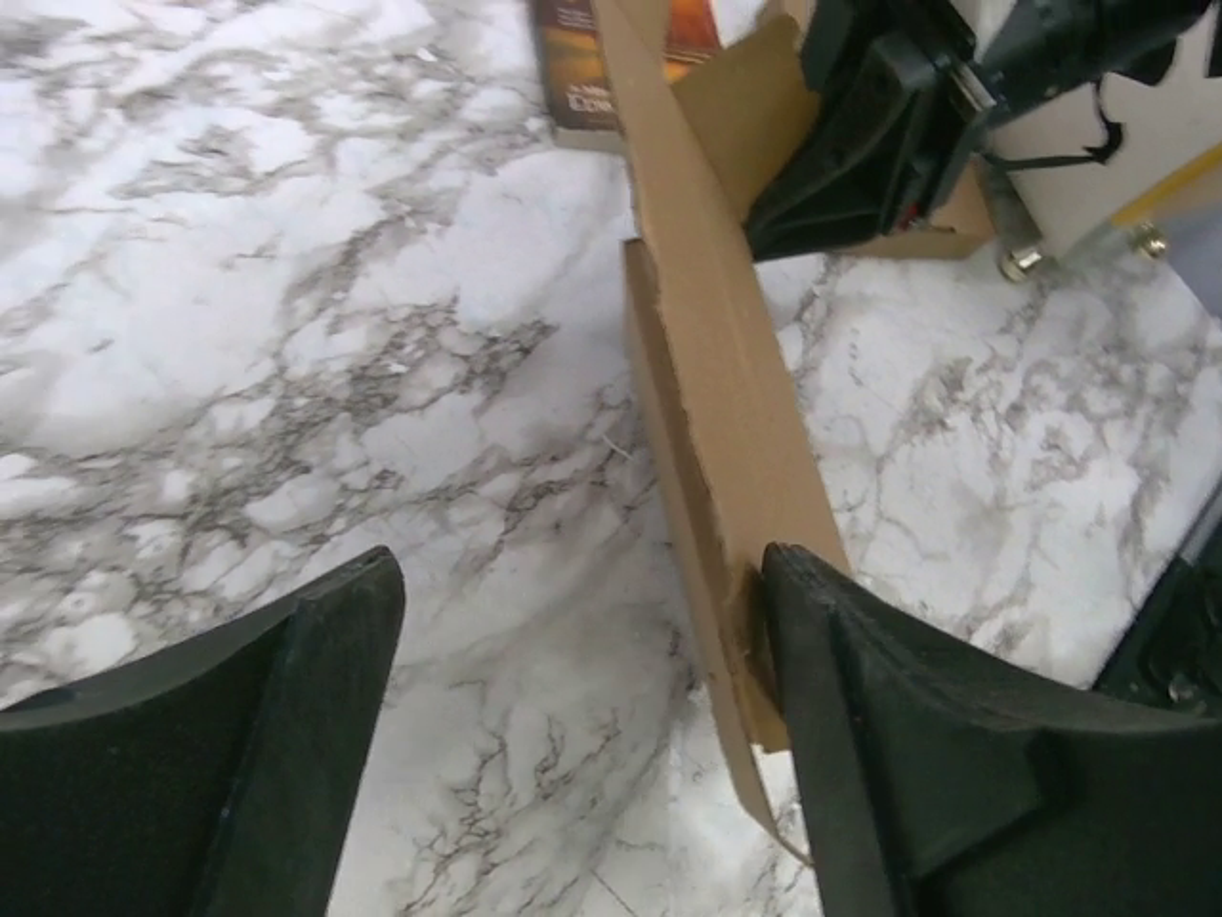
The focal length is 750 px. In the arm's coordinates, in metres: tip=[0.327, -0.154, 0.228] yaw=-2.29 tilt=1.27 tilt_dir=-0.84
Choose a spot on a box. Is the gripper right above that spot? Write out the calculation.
Box: at (711, 138)
Going straight down, the gripper lands at: (426, 671)
Error right in the picture ≈ 0.063 m
Error up in the picture ≈ 0.174 m
Picture right, in the arm's axes = (cos(yaw), sin(yaw)) = (cos(-2.29), sin(-2.29)) = (-0.659, -0.752)
Picture up, in the arm's axes = (-sin(yaw), cos(yaw)) = (0.752, -0.659)
Move = error right × picture right + error up × picture up = 0.063 × (-0.659, -0.752) + 0.174 × (0.752, -0.659) = (0.089, -0.162) m
New position = tip + move = (0.327, -0.154) + (0.089, -0.162) = (0.416, -0.316) m
Distance to move = √(0.089² + (-0.162)²) = 0.185 m
Lined up (within 0.02 m)? 0.185 ≥ 0.02, so no
